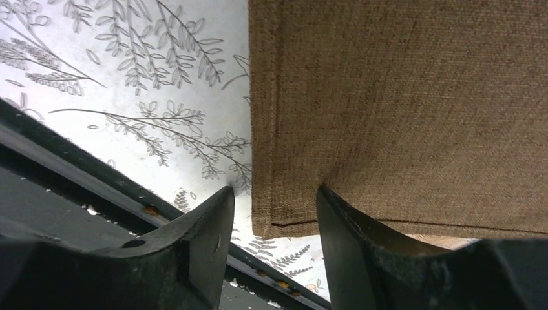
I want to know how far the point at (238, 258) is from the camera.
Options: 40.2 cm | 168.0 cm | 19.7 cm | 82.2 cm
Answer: 19.7 cm
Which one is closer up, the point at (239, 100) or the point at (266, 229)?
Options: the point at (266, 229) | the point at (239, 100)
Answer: the point at (239, 100)
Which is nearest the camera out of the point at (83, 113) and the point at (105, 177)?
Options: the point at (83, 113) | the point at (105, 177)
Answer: the point at (83, 113)
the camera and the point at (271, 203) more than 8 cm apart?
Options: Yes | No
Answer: Yes
